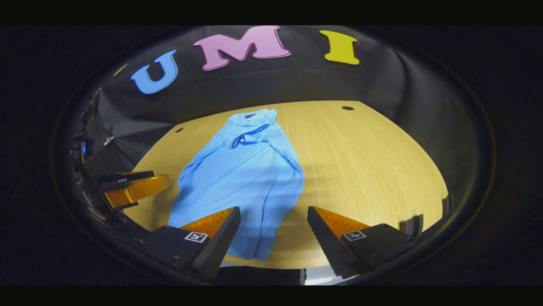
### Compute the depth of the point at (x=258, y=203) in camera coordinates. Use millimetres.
around 223 millimetres

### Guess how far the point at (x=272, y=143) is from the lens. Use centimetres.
around 34.6 centimetres

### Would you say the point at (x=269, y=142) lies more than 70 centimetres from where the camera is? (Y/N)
N

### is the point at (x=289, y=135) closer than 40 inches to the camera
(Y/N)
Y

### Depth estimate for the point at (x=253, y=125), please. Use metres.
around 0.450 metres

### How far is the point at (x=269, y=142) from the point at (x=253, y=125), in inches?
around 5.7 inches

